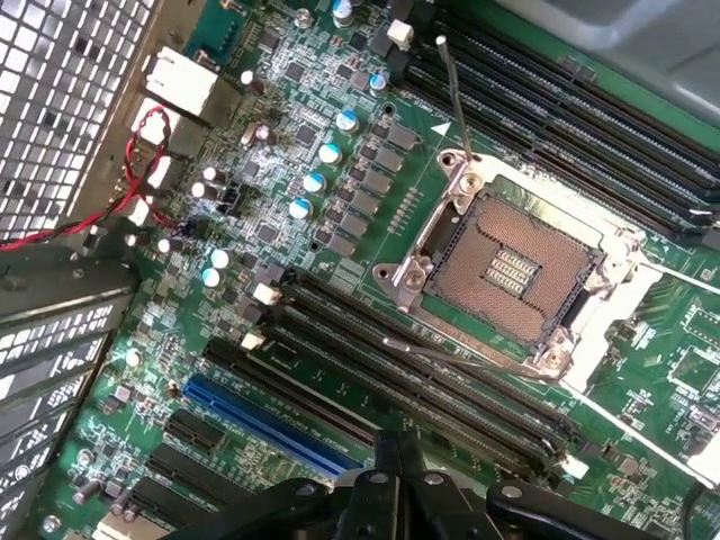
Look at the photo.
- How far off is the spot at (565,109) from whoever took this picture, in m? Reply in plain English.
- It's about 0.181m away.
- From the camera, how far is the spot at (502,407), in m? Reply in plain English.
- That's 0.199m.
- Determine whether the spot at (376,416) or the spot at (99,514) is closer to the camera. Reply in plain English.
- Closer: the spot at (376,416)
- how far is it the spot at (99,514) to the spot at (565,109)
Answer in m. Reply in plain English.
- Approximately 0.290m.
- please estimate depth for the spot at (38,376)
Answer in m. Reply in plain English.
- It's about 0.172m away.
